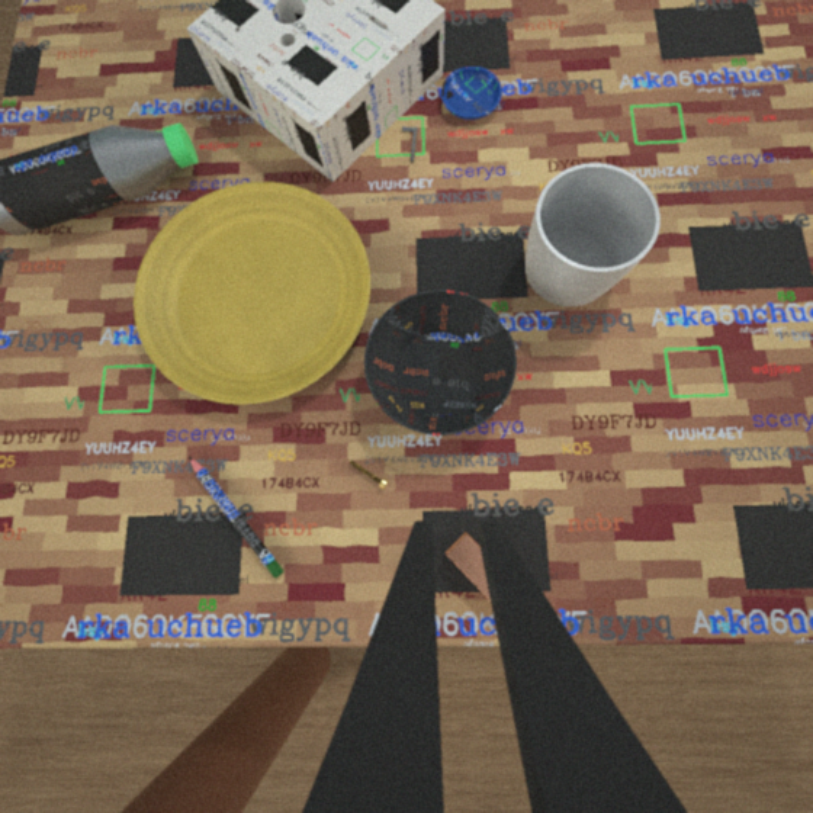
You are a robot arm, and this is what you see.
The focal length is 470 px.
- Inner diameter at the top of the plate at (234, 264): 0.182 metres
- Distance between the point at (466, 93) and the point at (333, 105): 0.134 metres
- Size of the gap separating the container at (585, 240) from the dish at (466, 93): 0.114 metres
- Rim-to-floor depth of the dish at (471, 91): 0.007 metres
